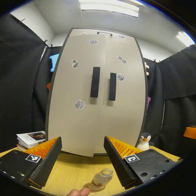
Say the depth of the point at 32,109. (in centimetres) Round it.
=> 66 cm
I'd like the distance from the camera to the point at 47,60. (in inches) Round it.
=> 26 in
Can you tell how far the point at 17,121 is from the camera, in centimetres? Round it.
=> 45 cm
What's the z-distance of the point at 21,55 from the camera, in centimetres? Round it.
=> 40 cm
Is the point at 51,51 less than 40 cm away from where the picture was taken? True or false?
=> False
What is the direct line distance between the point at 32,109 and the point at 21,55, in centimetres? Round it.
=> 58 cm
